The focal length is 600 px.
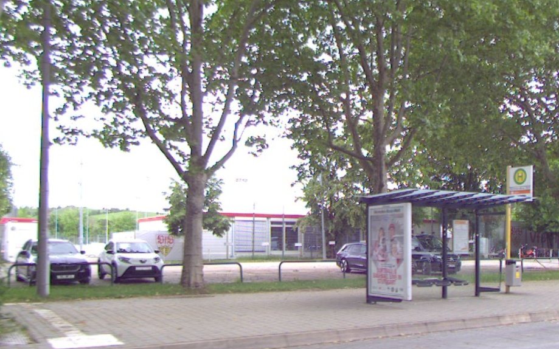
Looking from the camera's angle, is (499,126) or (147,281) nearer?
(147,281)

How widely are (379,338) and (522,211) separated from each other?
5025 centimetres

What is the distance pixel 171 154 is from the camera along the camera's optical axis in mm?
18935

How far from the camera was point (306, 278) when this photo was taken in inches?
850

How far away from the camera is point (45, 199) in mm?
16461

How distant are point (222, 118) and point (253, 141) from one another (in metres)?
4.82

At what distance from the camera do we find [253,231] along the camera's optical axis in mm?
46371

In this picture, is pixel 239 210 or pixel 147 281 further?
pixel 239 210

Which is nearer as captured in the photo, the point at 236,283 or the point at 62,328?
the point at 62,328

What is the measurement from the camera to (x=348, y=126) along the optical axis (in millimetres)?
24706

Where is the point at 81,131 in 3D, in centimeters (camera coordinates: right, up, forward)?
(-644, 133, 2019)

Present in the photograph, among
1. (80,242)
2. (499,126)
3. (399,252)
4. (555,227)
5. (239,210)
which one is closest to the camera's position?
(399,252)

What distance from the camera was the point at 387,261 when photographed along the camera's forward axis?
12941 mm

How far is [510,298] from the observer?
1359 centimetres

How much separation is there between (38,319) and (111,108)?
10775 millimetres

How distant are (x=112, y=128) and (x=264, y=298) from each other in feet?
43.2

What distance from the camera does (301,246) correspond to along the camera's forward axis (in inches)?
1903

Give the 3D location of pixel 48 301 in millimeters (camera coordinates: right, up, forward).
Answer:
(-5072, -2704, 13364)

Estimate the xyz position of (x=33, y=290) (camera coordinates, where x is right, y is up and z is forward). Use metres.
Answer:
(-6.40, -2.92, 15.83)

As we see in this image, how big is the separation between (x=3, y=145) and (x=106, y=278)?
6160cm

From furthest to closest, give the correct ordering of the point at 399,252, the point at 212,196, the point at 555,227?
the point at 555,227 → the point at 212,196 → the point at 399,252

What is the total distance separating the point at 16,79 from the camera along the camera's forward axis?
24.9 m

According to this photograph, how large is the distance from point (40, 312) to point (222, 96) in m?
9.04
